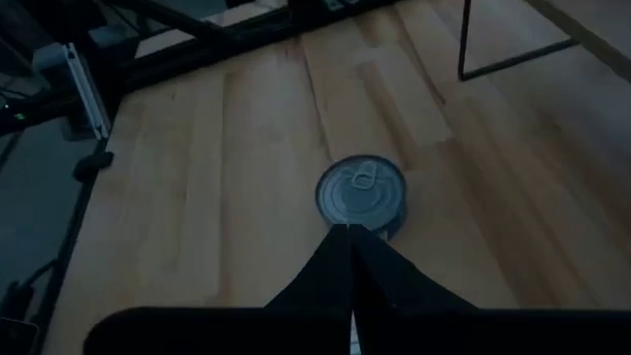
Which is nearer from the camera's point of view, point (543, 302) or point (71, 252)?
point (543, 302)

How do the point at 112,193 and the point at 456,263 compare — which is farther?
the point at 112,193

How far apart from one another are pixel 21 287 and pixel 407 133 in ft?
1.480

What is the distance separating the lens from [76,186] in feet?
1.563

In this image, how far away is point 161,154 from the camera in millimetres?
472

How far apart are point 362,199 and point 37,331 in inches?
14.00

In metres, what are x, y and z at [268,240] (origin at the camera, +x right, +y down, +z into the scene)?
(-0.048, 0.065, 0.345)

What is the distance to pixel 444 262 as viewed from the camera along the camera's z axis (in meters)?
0.287

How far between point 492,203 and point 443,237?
5.7 centimetres

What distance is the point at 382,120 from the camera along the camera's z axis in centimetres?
40.4

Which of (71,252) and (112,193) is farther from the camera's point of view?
(112,193)

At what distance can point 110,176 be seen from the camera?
0.471 meters

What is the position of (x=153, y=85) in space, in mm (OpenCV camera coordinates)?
(-291, -165, 597)

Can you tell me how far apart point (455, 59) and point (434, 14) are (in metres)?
0.116

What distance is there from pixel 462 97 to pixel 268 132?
0.793ft

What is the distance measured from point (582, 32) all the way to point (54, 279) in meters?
0.539

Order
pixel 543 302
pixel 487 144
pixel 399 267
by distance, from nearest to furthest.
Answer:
1. pixel 399 267
2. pixel 543 302
3. pixel 487 144

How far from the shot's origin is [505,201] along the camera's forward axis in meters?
0.305

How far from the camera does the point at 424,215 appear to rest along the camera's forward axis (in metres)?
0.318

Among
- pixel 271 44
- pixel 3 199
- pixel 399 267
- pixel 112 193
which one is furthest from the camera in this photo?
pixel 3 199

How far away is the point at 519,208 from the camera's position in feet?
0.978

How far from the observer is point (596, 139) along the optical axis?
1.045ft

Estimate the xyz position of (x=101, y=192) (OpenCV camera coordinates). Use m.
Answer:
(-0.294, 0.021, 0.456)
